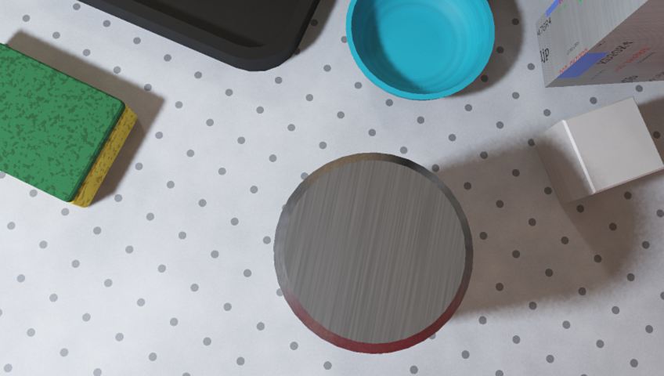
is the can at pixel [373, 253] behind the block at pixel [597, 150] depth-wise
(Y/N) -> N
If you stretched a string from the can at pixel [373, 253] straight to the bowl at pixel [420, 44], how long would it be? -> It comes to 171 mm.
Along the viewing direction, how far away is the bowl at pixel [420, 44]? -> Approximately 335 mm.
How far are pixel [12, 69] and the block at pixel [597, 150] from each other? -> Approximately 304 mm.
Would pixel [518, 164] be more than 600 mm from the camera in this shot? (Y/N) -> N
